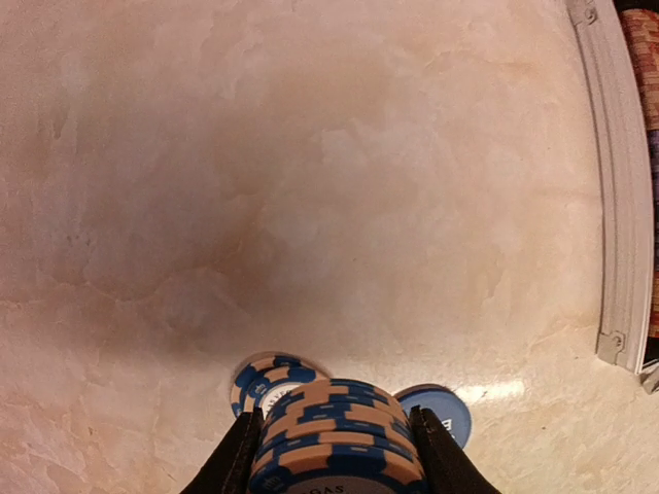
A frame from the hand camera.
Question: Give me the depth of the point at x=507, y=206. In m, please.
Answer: The camera sees the point at x=507, y=206 at a depth of 0.148 m.

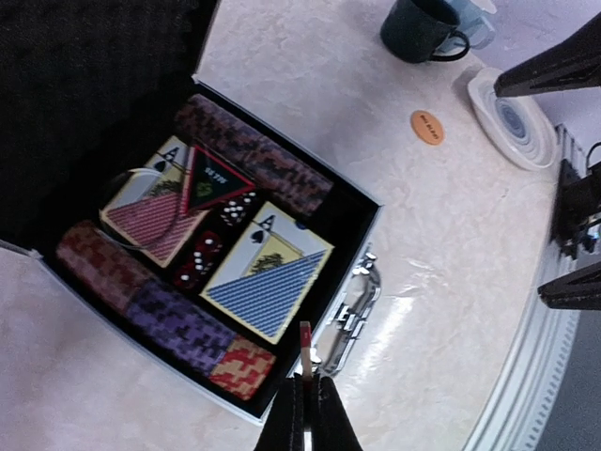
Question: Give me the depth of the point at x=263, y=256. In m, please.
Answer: The camera sees the point at x=263, y=256 at a depth of 0.244 m.

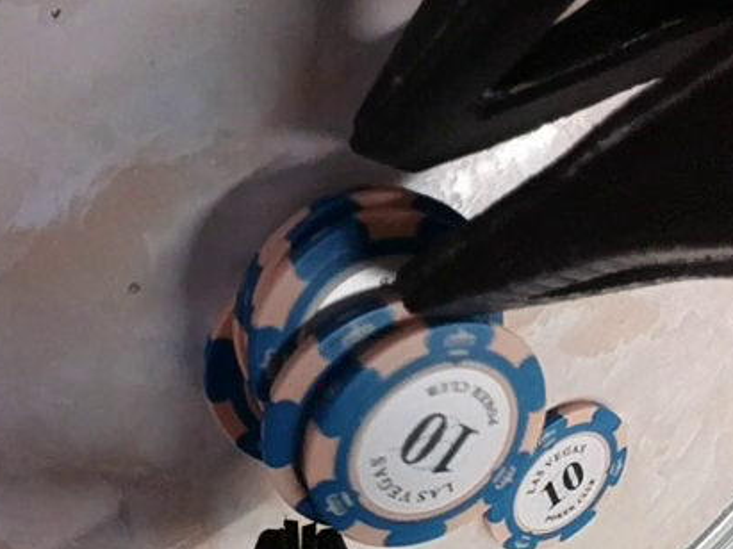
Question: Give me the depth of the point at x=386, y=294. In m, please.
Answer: The camera sees the point at x=386, y=294 at a depth of 0.084 m.

